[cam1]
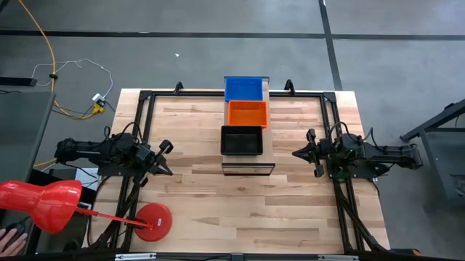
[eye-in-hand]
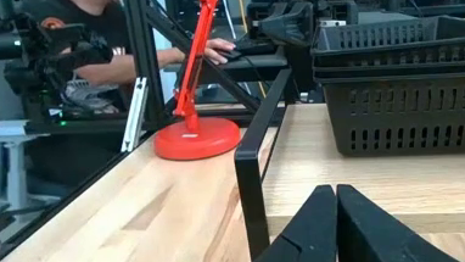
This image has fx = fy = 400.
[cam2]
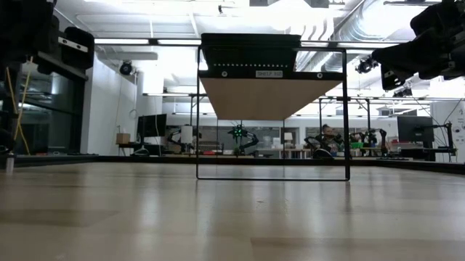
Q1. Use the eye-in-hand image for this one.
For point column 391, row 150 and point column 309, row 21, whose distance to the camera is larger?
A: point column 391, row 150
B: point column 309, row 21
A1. B

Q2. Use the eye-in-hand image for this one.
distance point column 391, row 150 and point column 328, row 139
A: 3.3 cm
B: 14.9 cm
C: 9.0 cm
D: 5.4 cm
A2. D

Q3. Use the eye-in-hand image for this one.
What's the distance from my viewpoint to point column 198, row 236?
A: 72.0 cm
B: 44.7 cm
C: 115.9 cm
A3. B

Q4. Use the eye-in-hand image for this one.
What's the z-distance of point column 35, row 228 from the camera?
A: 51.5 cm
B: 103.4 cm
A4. A

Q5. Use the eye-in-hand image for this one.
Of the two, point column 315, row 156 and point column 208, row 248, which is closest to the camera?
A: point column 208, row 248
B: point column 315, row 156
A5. B

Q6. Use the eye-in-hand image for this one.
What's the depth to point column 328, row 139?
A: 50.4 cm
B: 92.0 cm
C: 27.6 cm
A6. C

